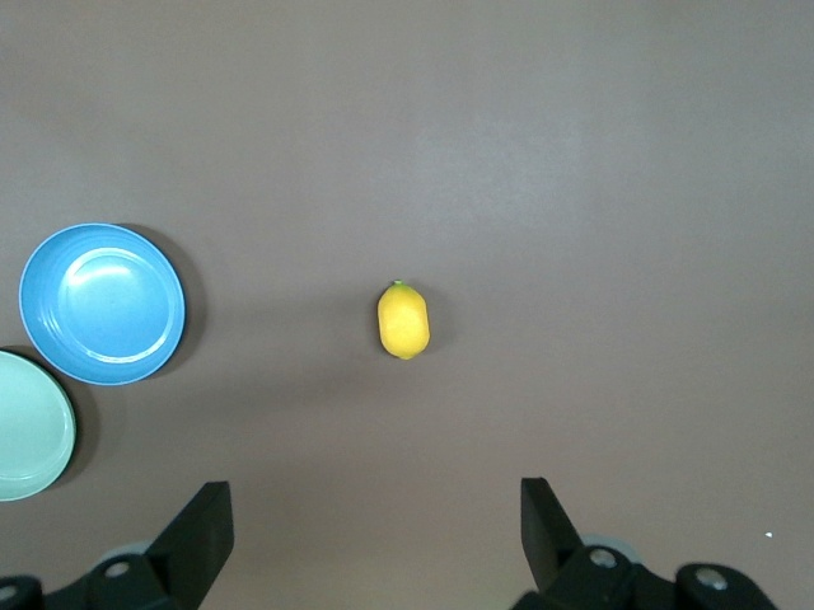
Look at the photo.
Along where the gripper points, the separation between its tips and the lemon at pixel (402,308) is 38.9 centimetres.
